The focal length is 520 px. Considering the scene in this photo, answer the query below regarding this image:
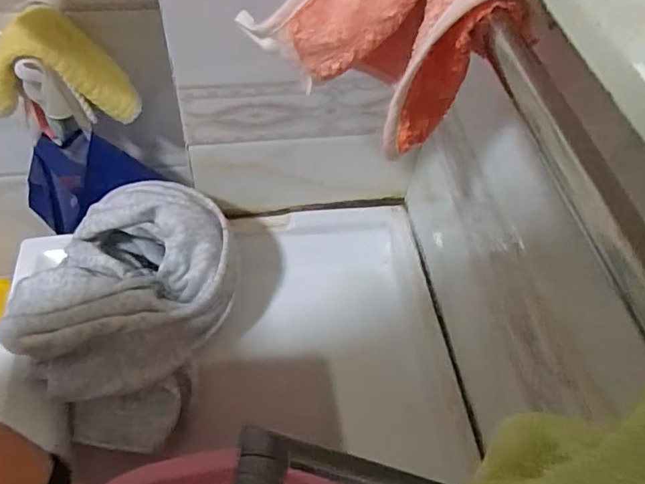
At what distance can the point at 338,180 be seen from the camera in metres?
0.635

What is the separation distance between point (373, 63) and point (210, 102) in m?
0.206

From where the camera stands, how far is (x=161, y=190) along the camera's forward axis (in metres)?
0.544

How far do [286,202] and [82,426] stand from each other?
0.336 m

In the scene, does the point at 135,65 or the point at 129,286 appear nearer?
the point at 129,286

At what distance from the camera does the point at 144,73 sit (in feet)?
2.512

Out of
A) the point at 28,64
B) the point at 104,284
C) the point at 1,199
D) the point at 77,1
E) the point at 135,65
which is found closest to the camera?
the point at 104,284

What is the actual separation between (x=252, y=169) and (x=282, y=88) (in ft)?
0.391

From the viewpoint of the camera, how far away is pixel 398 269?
0.685 metres

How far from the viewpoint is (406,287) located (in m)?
0.681

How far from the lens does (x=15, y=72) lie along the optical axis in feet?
2.030

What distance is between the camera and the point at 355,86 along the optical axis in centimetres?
53.1

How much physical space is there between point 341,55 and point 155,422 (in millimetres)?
424

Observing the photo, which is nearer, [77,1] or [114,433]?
[114,433]

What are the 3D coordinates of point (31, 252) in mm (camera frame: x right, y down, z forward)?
(-352, 11, 625)

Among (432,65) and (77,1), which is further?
(77,1)

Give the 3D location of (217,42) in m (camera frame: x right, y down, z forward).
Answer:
(-0.097, -0.186, 0.475)

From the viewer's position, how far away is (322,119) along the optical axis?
1.841 feet

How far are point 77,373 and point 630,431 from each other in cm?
50.4

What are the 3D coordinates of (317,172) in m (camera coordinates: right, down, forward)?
(-0.006, -0.085, 0.621)

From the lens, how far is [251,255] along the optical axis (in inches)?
26.55

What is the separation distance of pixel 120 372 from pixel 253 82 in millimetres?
317

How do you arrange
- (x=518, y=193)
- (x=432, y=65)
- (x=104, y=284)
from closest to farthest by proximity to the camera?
(x=432, y=65)
(x=518, y=193)
(x=104, y=284)
